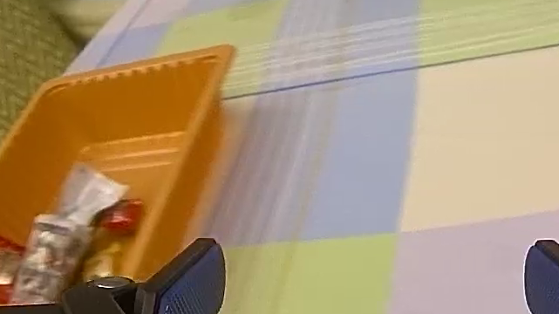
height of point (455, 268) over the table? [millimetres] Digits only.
0
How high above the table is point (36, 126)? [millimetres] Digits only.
57
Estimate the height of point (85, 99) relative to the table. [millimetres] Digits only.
50
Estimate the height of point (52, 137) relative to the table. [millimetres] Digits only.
38
